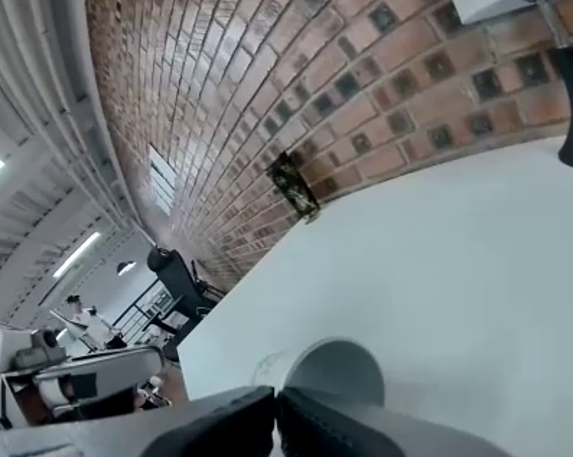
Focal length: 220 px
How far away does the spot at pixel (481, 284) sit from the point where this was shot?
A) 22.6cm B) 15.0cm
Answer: B)
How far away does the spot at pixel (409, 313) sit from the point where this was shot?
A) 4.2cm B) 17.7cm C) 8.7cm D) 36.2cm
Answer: B)
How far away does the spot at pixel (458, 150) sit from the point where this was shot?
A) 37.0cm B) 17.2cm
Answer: A)
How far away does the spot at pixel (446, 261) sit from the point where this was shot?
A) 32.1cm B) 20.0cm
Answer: B)
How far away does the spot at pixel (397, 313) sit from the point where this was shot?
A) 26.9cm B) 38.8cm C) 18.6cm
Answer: C)
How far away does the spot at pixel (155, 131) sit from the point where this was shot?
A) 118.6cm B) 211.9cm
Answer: A)
